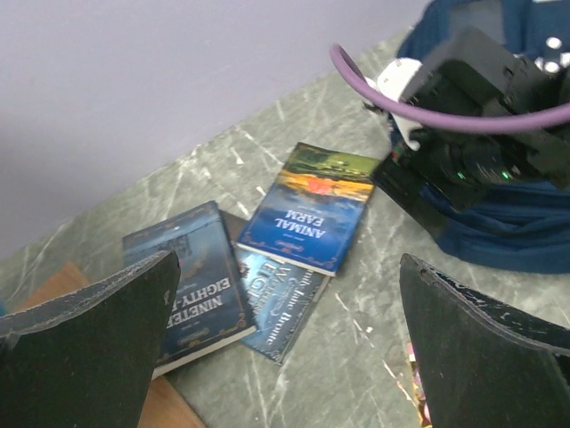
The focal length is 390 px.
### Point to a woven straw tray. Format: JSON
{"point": null}

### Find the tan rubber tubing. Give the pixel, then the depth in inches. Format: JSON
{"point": null, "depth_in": null}

